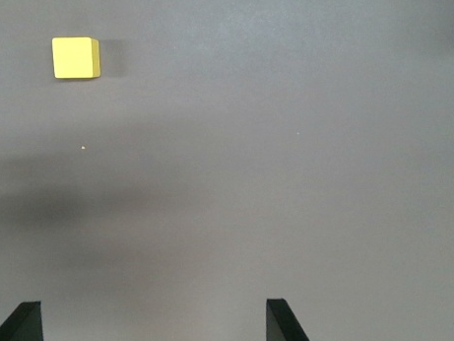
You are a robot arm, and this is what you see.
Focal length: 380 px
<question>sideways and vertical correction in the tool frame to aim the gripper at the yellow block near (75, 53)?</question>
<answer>The gripper should go 11.7 centimeters to the left and 16.6 centimeters up.</answer>
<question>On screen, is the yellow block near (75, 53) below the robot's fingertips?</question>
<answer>No.</answer>
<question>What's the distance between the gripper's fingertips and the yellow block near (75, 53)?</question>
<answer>That's about 39.2 centimeters.</answer>
